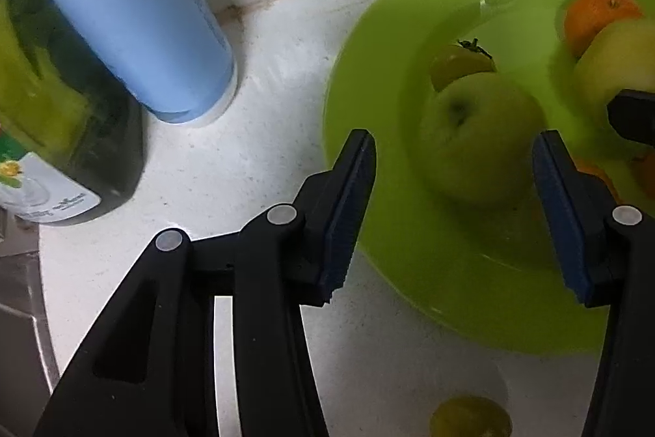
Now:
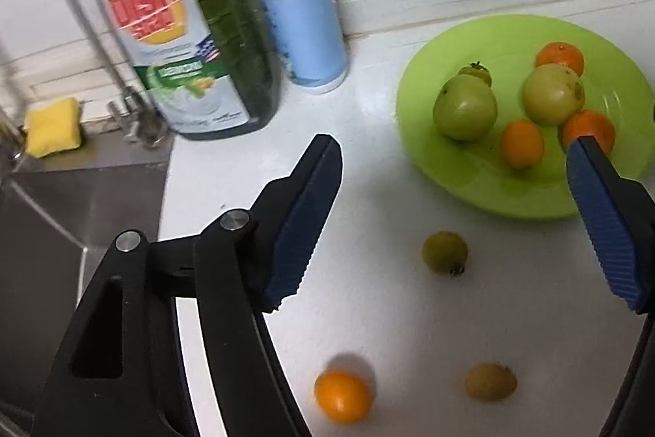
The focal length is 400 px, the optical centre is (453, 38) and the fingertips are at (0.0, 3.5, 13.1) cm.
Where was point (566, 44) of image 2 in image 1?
out of view
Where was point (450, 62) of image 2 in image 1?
[416, 34]
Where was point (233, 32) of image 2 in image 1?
[10, 80]
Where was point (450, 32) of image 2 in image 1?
out of view
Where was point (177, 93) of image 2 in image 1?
out of view
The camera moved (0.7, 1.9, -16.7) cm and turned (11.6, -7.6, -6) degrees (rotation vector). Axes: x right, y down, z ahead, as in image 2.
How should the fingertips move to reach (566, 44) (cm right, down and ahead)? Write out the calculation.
Match in image 1: out of view, so can't triangulate
Depth by eye ≈ 34.6 cm
Right of the camera ≈ 10.1 cm
Down from the camera ≈ 0.6 cm
Offset = (right, down, depth) - fingertips = (10.1, 0.6, 34.6) - (0.0, 3.5, 13.1) = (10.1, -2.9, 21.5) cm
Between the fingers? no
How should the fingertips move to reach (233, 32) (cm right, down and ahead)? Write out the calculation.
Match in image 1: (10, 80)
Lens distortion: too large to triangulate
Depth by eye ≈ 26.1 cm
Right of the camera ≈ -16.1 cm
Down from the camera ≈ -0.4 cm
Offset = (right, down, depth) - fingertips = (-16.1, -0.4, 26.1) - (0.0, 3.5, 13.1) = (-16.1, -3.9, 13.0) cm
Between the fingers? no
